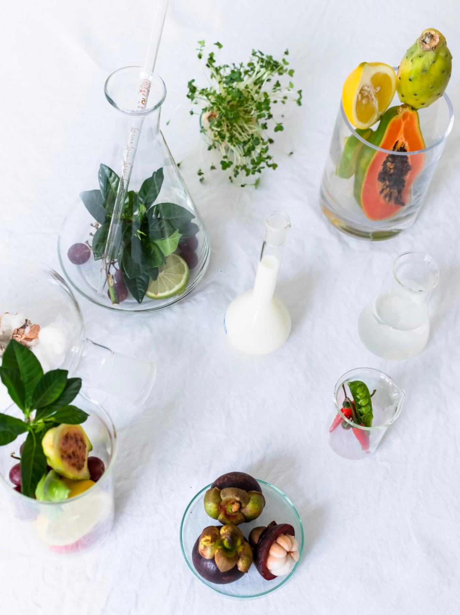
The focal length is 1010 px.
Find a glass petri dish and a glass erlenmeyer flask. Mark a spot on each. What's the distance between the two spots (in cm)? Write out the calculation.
Glass petri dish: pixel (269, 514), depth ≈ 88.8 cm
Glass erlenmeyer flask: pixel (146, 210), depth ≈ 90.4 cm
Difference in the image plane ≈ 28.9 cm
Depth difference = 90.4 − 88.8 = 1.6 cm
Distance = √(difference in the image plane² + depth difference²) = √(28.9² + 1.6²) = 28.9 cm
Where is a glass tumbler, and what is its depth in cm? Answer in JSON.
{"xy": [381, 175], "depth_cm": 97.3}
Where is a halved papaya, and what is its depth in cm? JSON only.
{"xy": [390, 168], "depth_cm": 96.5}
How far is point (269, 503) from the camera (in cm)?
89.3
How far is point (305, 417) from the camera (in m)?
0.939
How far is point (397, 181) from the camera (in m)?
0.977
